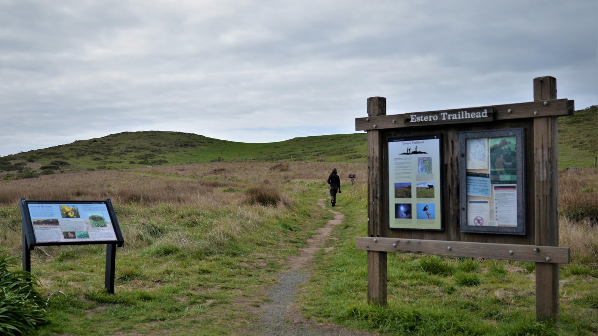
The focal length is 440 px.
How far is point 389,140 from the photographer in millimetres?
5871

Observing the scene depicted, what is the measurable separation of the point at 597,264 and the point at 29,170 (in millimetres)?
70645

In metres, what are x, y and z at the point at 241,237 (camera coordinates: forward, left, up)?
(11.18, 1.46, -1.76)

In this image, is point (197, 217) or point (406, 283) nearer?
point (406, 283)

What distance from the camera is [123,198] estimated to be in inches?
674

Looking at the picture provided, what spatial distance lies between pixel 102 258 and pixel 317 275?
14.5 feet

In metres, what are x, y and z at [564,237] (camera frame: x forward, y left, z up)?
(8.54, -5.13, -1.35)

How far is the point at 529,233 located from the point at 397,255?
13.9 ft

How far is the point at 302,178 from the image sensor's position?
119 ft

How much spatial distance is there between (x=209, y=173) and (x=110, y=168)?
30.2m

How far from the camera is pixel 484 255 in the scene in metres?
5.20

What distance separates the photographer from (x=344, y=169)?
153ft

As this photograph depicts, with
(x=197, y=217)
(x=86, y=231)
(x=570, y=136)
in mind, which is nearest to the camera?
(x=86, y=231)

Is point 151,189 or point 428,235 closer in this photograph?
point 428,235

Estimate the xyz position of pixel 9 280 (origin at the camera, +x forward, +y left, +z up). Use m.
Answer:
(5.47, 3.58, -1.40)

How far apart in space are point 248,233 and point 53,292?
19.7 ft

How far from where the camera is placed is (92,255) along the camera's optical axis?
370 inches

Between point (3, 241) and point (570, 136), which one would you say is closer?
point (3, 241)

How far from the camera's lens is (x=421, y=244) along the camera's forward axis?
5574mm

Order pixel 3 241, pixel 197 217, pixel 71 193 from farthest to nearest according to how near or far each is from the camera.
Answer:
pixel 71 193
pixel 197 217
pixel 3 241

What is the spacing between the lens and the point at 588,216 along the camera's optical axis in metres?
11.1

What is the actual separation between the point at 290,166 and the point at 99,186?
1043 inches

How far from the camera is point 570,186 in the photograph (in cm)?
1543
